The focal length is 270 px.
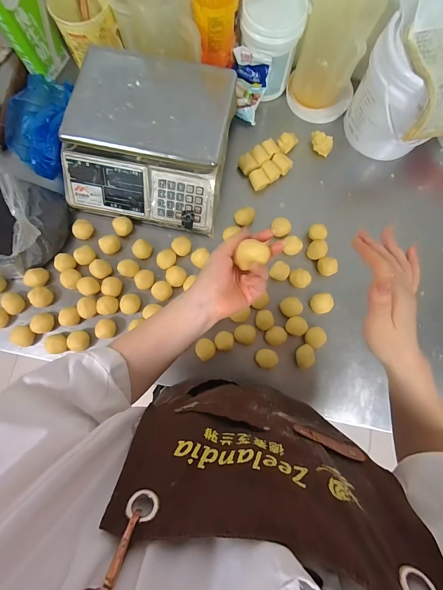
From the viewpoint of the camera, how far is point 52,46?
2.149ft

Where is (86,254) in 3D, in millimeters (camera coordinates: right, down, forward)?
(-291, -86, 585)

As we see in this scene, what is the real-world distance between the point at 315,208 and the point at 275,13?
38.4 cm

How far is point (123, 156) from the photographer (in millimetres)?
550

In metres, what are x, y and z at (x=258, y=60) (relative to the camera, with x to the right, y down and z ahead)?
(0.080, -0.509, 0.589)

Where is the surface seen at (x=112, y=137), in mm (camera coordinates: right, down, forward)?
(-217, -314, 540)

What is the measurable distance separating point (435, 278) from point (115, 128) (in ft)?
2.494

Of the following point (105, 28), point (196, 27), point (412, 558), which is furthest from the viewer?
point (105, 28)

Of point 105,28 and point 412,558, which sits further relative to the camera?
point 105,28

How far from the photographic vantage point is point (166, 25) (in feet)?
1.754

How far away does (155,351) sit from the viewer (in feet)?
1.093

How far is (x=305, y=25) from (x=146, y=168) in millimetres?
439

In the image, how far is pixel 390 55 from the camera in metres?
0.497

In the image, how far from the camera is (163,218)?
1.982 feet

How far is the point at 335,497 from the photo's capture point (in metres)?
0.206

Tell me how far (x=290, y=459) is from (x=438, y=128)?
0.659 meters

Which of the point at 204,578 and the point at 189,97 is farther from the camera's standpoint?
the point at 189,97

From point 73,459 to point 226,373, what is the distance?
405 mm

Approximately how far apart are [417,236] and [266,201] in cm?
37.9

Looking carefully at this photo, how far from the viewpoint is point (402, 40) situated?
49.7 cm

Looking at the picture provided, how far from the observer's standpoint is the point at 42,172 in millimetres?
586

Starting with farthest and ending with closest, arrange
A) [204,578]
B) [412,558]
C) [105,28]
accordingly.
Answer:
1. [105,28]
2. [412,558]
3. [204,578]

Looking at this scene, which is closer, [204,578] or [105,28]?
[204,578]
